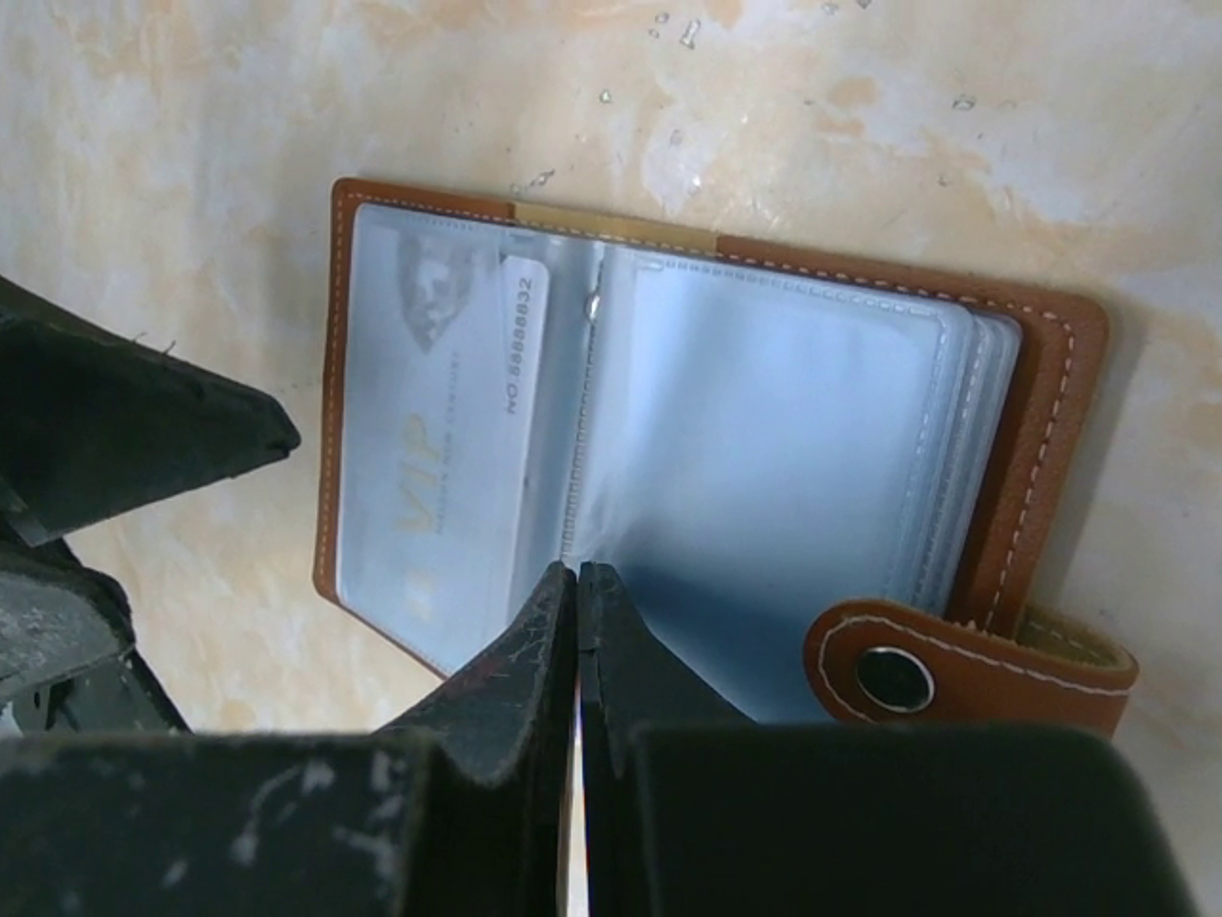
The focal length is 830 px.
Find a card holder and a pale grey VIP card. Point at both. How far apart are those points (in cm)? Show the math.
Card holder: at (625, 467), depth ≈ 14.2 cm
Pale grey VIP card: at (451, 297), depth ≈ 16.2 cm
Offset in the image plane ≈ 4.7 cm
Depth offset = 16.2 - 14.2 = 2.0 cm
Distance = √(offset in the image plane² + depth offset²) = √(4.7² + 2.0²) = 5.1 cm
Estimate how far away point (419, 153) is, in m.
0.18
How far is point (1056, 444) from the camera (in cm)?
10.6
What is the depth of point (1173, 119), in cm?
9.6
